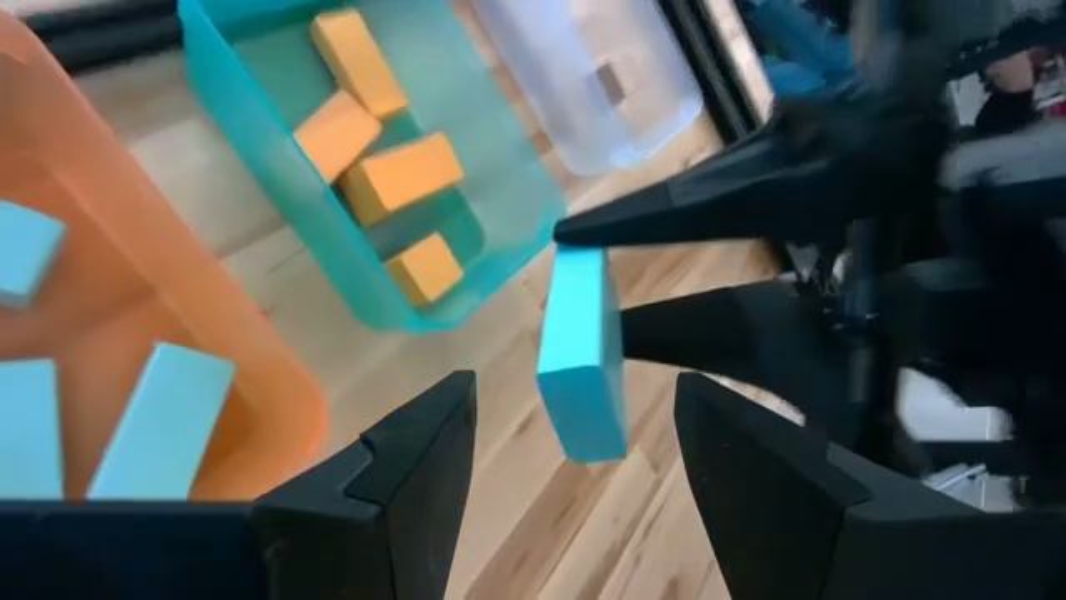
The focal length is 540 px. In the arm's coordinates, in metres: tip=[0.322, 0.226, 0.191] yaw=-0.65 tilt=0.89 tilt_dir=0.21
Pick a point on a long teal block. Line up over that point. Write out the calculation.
Long teal block: pixel (578, 365)
Spot straight below the gripper: (564, 402)
Gap right in the image ≈ 0.000 m
Gap up in the image ≈ 0.007 m
Image right, in the arm's axes = (cos(yaw), sin(yaw)) = (cos(-0.65), sin(-0.65)) = (0.796, -0.605)
Image up, in the arm's axes = (-sin(yaw), cos(yaw)) = (0.605, 0.796)
Move = gap right × image right + gap up × image up = 0.000 × (0.796, -0.605) + 0.007 × (0.605, 0.796) = (0.004, 0.006) m
New position = tip + move = (0.322, 0.226) + (0.004, 0.006) = (0.326, 0.232) m
Length of the move = √(0.004² + 0.006²) = 0.007 m
Lined up before moving (within 0.02 m)? 0.007 < 0.02, so yes
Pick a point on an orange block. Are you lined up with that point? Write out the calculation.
Orange block: pixel (338, 132)
Spot straight below the gripper: (564, 402)
Gap right in the image ≈ -0.003 m
Gap up in the image ≈ 0.158 m
Image right, in the arm's axes = (cos(yaw), sin(yaw)) = (cos(-0.65), sin(-0.65)) = (0.796, -0.605)
Image up, in the arm's axes = (-sin(yaw), cos(yaw)) = (0.605, 0.796)
Move = gap right × image right + gap up × image up = -0.003 × (0.796, -0.605) + 0.158 × (0.605, 0.796) = (0.093, 0.128) m
New position = tip + move = (0.322, 0.226) + (0.093, 0.128) = (0.415, 0.354) m
Length of the move = √(0.093² + 0.128²) = 0.158 m
Lined up (within 0.02 m)? 0.158 ≥ 0.02, so no
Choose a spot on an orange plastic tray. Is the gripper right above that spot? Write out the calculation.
Orange plastic tray: pixel (139, 290)
Spot straight below the gripper: (564, 402)
Gap right in the image ≈ -0.074 m
Gap up in the image ≈ 0.059 m
Image right, in the arm's axes = (cos(yaw), sin(yaw)) = (cos(-0.65), sin(-0.65)) = (0.796, -0.605)
Image up, in the arm's axes = (-sin(yaw), cos(yaw)) = (0.605, 0.796)
Move = gap right × image right + gap up × image up = -0.074 × (0.796, -0.605) + 0.059 × (0.605, 0.796) = (-0.023, 0.092) m
New position = tip + move = (0.322, 0.226) + (-0.023, 0.092) = (0.299, 0.318) m
Length of the move = √((-0.023)² + 0.092²) = 0.095 m
Lined up (within 0.02 m)? 0.095 ≥ 0.02, so no
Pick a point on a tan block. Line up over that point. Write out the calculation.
Tan block: pixel (423, 267)
Spot straight below the gripper: (564, 402)
Gap right in the image ≈ 0.047 m, ignoring height (the point only appears left of the landing spot because of the viewpoint)
Gap up in the image ≈ 0.090 m
Image right, in the arm's axes = (cos(yaw), sin(yaw)) = (cos(-0.65), sin(-0.65)) = (0.796, -0.605)
Image up, in the arm's axes = (-sin(yaw), cos(yaw)) = (0.605, 0.796)
Move = gap right × image right + gap up × image up = 0.047 × (0.796, -0.605) + 0.090 × (0.605, 0.796) = (0.092, 0.043) m
New position = tip + move = (0.322, 0.226) + (0.092, 0.043) = (0.414, 0.269) m
Length of the move = √(0.092² + 0.043²) = 0.102 m
Lined up before moving (within 0.02 m)? 0.102 ≥ 0.02, so no
